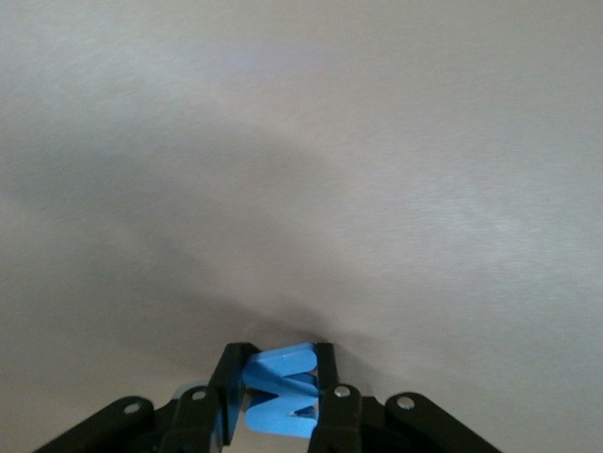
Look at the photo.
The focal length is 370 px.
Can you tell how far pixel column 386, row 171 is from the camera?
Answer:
Maybe 5.9 in.
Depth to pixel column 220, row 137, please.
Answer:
Pixel column 220, row 137 sits about 5.9 in away.
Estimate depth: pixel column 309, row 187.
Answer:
About 6.0 in from the camera.
